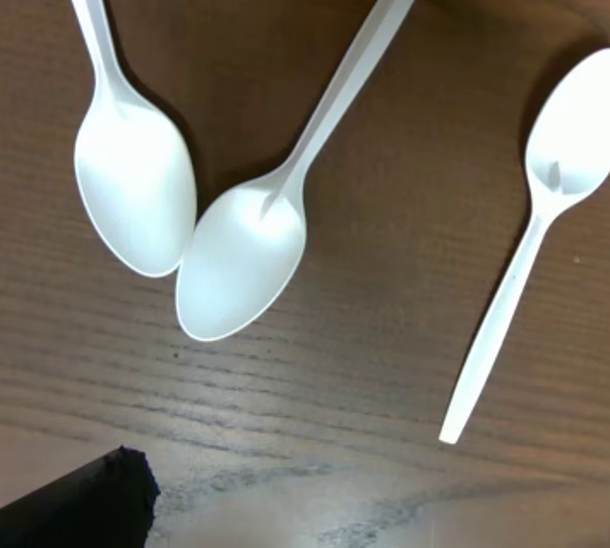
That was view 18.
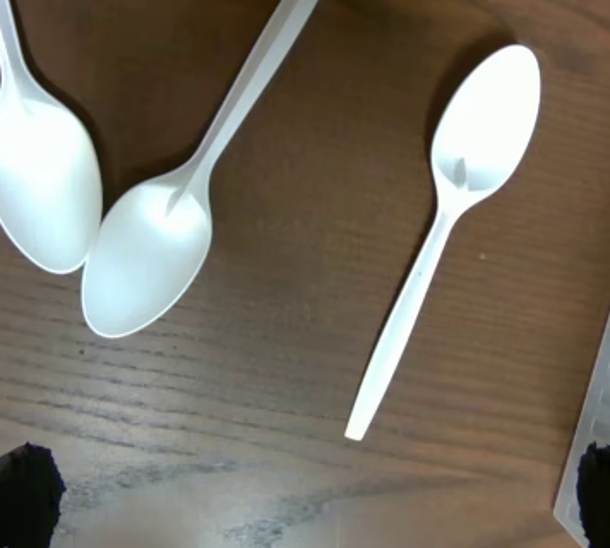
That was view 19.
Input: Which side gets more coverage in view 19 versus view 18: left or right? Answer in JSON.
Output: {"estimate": "right"}
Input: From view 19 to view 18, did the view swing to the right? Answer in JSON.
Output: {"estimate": "no"}
